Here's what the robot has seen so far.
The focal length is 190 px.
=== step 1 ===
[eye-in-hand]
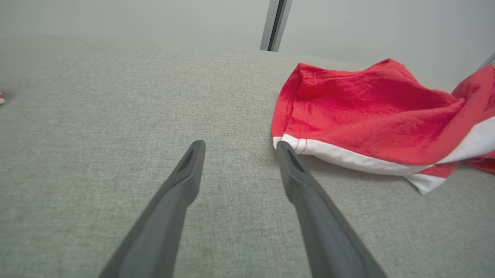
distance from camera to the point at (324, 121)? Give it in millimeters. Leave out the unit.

192

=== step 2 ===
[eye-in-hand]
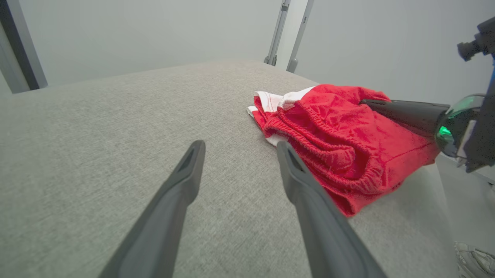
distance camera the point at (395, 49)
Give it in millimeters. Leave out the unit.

726

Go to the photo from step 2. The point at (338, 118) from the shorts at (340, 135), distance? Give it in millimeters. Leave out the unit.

27

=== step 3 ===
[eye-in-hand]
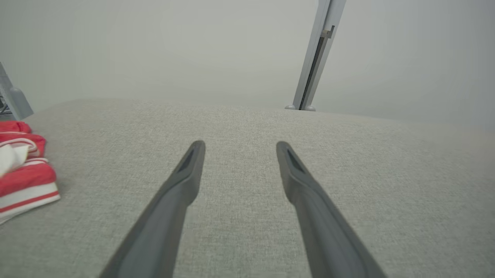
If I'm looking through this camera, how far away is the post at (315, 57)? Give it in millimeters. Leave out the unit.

606

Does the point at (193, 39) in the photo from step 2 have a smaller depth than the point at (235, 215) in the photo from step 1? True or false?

False.

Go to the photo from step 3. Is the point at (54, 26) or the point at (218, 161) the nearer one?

point at (218, 161)

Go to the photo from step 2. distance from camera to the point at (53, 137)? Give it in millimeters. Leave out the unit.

153

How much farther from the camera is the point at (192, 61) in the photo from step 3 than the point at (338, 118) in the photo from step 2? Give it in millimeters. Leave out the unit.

388

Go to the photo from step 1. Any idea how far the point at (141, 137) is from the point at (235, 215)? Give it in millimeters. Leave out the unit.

99

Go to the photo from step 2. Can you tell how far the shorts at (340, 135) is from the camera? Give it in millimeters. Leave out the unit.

168

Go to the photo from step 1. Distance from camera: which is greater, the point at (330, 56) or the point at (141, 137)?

point at (330, 56)

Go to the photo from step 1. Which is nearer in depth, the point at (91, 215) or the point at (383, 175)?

point at (91, 215)

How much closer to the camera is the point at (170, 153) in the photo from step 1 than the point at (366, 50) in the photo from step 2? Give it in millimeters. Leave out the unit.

652

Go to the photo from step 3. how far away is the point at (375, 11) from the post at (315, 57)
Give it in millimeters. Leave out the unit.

196

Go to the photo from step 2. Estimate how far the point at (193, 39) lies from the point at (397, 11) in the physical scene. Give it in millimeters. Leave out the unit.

773

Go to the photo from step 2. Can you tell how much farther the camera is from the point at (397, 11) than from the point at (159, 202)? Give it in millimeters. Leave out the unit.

610

